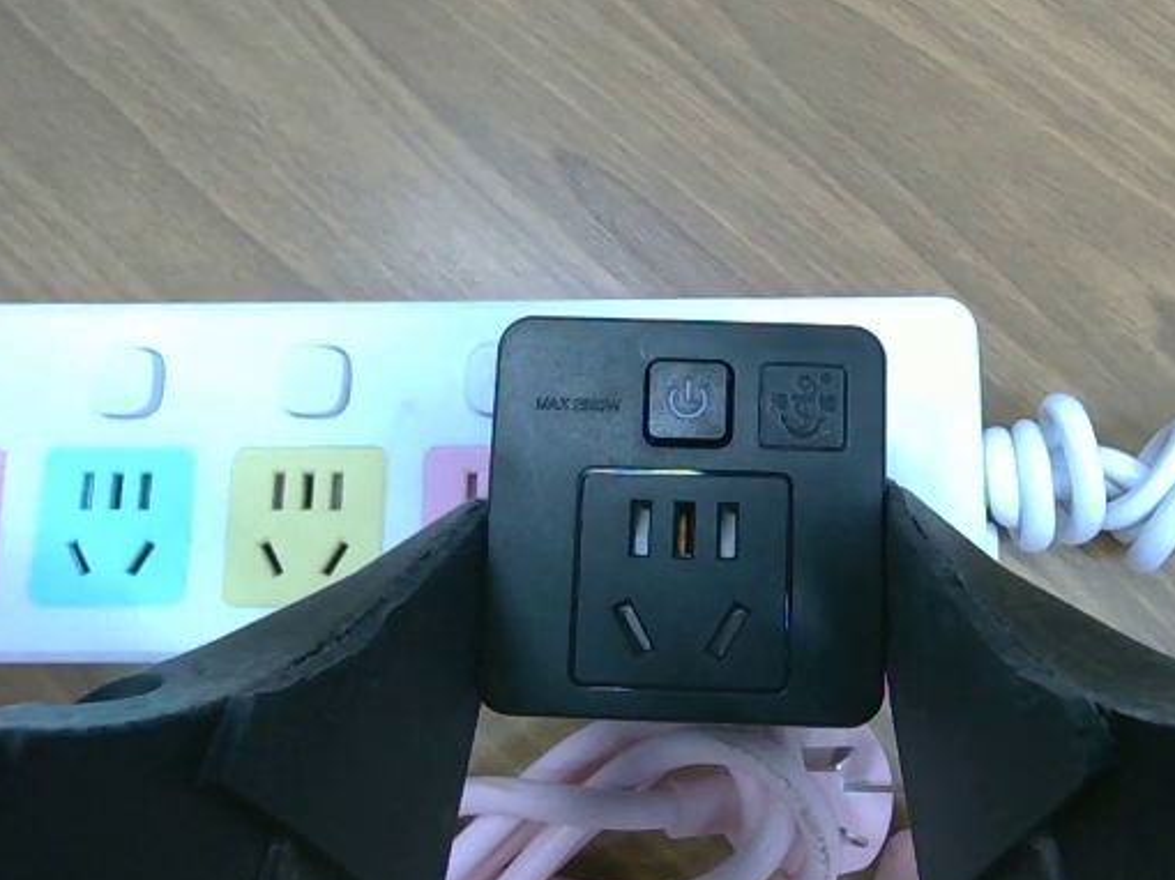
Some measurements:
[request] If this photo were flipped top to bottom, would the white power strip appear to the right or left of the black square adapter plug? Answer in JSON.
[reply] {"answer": "left"}
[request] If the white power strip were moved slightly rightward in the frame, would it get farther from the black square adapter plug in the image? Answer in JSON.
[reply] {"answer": "no"}
